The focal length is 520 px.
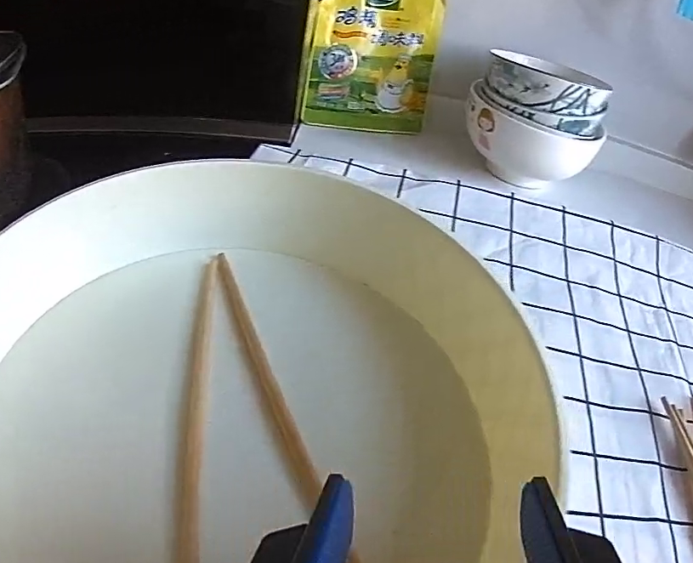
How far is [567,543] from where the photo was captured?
0.260 feet

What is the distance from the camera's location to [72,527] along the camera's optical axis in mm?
181

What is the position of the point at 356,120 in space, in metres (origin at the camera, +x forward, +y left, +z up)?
(0.513, -0.006, 0.164)

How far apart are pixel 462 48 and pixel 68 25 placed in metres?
0.401

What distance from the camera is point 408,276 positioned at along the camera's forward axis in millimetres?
284

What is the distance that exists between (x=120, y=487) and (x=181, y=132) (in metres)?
0.376

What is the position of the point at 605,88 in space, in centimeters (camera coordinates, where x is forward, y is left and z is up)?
(39.5, -21.7, 17.8)

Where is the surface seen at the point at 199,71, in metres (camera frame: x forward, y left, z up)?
(0.456, 0.145, 0.201)

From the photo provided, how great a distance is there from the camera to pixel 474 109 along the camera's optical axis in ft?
1.468

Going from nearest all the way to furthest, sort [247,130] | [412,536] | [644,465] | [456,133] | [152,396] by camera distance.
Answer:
[412,536] < [152,396] < [644,465] < [247,130] < [456,133]

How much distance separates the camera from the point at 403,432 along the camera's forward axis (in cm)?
23.4

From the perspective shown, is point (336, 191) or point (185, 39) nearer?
point (336, 191)

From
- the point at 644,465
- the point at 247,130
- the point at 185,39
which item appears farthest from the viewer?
the point at 247,130

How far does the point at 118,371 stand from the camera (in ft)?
0.795

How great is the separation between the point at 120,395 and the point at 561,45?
511 mm

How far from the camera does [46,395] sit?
22.7 centimetres

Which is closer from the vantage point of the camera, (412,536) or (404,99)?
(412,536)

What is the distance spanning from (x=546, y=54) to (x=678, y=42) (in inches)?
6.13

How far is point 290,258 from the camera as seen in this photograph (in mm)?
311

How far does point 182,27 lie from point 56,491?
0.399 meters

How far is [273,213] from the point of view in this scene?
0.991 ft

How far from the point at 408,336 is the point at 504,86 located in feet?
0.853
